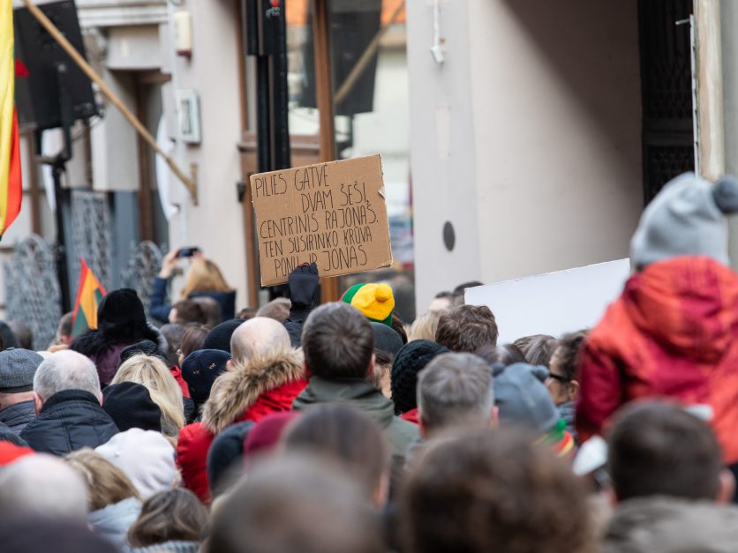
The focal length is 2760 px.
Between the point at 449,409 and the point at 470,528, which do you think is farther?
the point at 449,409

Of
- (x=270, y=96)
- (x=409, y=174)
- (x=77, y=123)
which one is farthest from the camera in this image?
(x=77, y=123)

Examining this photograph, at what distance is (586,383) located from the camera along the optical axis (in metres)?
7.56

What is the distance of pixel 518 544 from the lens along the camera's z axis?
513 centimetres

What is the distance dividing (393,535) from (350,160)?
9003 mm

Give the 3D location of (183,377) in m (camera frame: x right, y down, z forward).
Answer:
(-0.89, 0.48, 13.19)

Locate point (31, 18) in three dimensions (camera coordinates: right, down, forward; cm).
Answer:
(-321, -246, 2621)

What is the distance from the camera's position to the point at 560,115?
2080cm

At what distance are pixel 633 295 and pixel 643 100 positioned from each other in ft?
45.7

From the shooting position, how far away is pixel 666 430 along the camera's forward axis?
605cm

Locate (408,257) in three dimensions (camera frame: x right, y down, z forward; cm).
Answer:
(34, -17, 2364)

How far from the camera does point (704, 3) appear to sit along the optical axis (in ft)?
53.7

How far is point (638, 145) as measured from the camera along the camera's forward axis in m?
21.4

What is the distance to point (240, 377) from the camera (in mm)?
10288

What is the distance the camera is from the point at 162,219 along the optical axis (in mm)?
31747

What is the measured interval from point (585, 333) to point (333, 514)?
5.49 meters

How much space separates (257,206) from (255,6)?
2788mm

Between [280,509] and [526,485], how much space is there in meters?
0.69

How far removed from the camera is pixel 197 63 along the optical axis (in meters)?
27.6

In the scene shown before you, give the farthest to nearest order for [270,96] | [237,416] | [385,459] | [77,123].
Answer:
[77,123], [270,96], [237,416], [385,459]

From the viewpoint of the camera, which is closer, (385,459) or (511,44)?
(385,459)

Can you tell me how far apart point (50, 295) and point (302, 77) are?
8.52 meters
